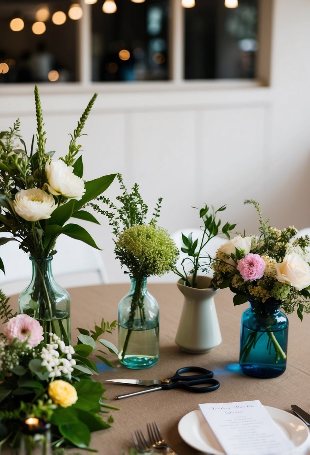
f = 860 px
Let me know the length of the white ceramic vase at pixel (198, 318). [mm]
Looks like 152 mm.

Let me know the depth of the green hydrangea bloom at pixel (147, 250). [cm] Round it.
Roughly 156 cm.

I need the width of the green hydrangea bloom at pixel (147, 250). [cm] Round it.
Probably around 12 cm.

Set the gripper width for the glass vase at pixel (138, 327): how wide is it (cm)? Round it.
About 8 cm across.

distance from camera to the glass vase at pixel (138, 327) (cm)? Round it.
That's 163 cm.

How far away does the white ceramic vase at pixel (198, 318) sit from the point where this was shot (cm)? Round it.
Close to 168 cm.

